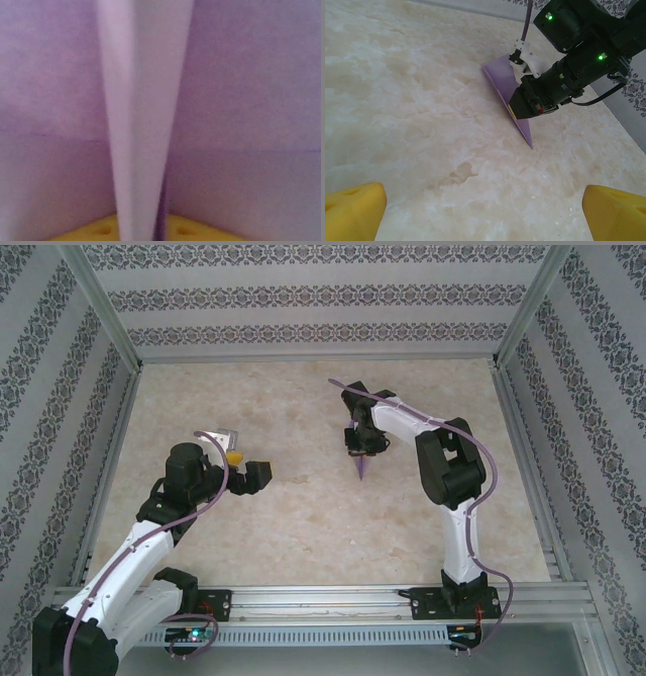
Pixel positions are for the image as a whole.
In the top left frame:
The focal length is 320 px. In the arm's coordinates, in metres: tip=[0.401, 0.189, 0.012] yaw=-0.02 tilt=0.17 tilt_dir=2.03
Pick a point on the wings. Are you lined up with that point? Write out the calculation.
Wings: pixel (274, 30)
Where the gripper would land: (144, 229)
Offset right in the picture ≈ 0.026 m
Offset up in the picture ≈ 0.058 m
Picture right, in the arm's axes = (cos(yaw), sin(yaw)) = (cos(-0.02), sin(-0.02)) = (1.000, -0.020)
Picture up, in the arm's axes = (-sin(yaw), cos(yaw)) = (0.020, 1.000)
Move = offset right × picture right + offset up × picture up = 0.026 × (1.000, -0.020) + 0.058 × (0.020, 1.000) = (0.027, 0.057) m
Goal = tip + move = (0.401, 0.189) + (0.027, 0.057) = (0.428, 0.246) m
Distance to move = √(0.027² + 0.057²) = 0.063 m
Lined up (within 0.02 m)? 0.063 ≥ 0.02, so no
